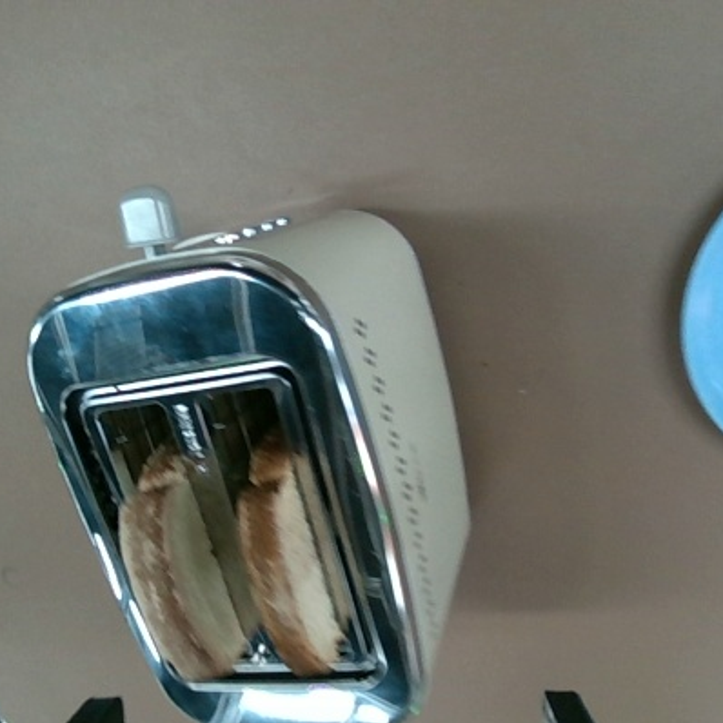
Q1. With scissors working up from the picture's bottom, which of the slice at (173,571) or the toaster at (229,358) do they reach first?
A: the toaster B: the slice
A1. B

Q2. Sweeping a ruler's edge bottom-to-top across the picture, which object does it meet first, the slice at (173,571) or the toaster at (229,358)?
A: the slice B: the toaster
A2. A

